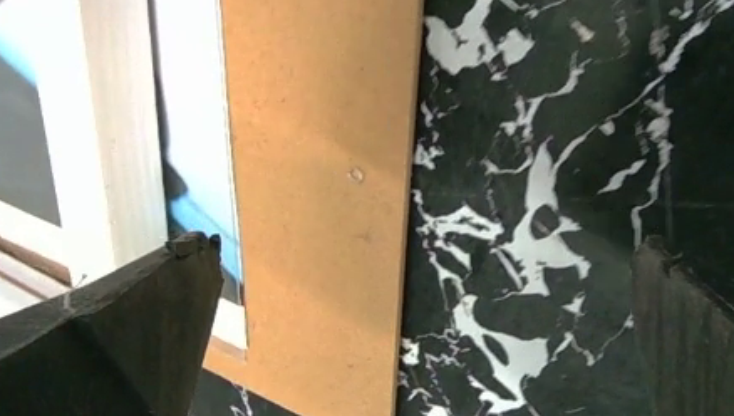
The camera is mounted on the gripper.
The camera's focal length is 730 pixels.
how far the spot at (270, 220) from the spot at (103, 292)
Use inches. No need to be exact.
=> 4 in.
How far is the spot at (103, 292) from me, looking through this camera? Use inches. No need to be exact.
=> 5 in.
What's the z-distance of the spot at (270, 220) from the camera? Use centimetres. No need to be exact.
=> 21 cm.
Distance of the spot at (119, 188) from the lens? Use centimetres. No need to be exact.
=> 21 cm.
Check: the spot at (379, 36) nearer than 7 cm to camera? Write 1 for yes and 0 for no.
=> 0
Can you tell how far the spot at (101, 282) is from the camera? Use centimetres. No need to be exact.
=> 12 cm.
